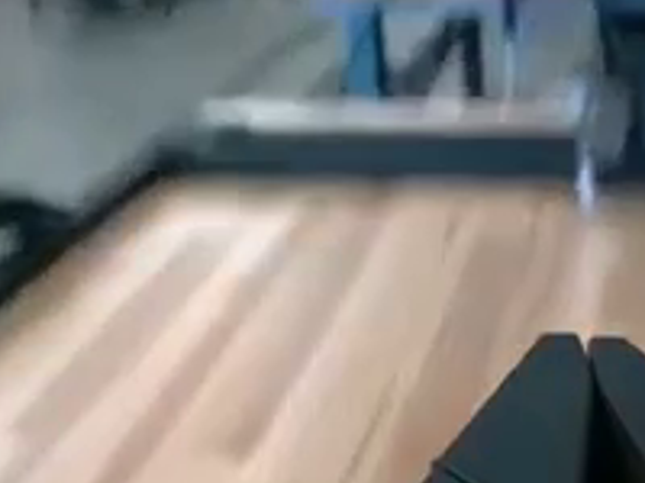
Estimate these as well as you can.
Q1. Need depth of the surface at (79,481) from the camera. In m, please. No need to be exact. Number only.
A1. 0.45

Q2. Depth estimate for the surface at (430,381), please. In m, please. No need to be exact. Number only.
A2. 0.49

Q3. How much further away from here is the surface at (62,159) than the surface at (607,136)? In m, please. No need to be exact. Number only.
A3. 3.02

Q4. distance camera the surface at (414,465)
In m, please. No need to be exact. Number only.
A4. 0.43

